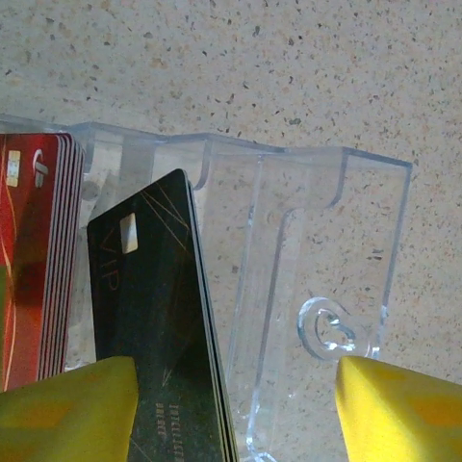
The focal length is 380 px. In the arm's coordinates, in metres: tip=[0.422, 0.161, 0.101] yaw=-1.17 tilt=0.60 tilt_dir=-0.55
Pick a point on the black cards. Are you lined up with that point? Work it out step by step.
Black cards: pixel (152, 289)
Spot straight below the gripper: (140, 291)
Gap right in the image ≈ -0.014 m (measured parallel to the ground, though from here the point appears right of the landing spot)
Gap up in the image ≈ 0.019 m
Image right, in the arm's axes = (cos(yaw), sin(yaw)) = (cos(-1.17), sin(-1.17)) = (0.390, -0.921)
Image up, in the arm's axes = (-sin(yaw), cos(yaw)) = (0.921, 0.390)
Move = gap right * image right + gap up * image up = -0.014 * (0.390, -0.921) + 0.019 * (0.921, 0.390) = (0.012, 0.020) m
New position = tip + move = (0.422, 0.161) + (0.012, 0.020) = (0.434, 0.181) m
Length of the move = sqrt(0.012^2 + 0.020^2) = 0.023 m
Lined up (within 0.02 m)? 0.023 >= 0.02, so no
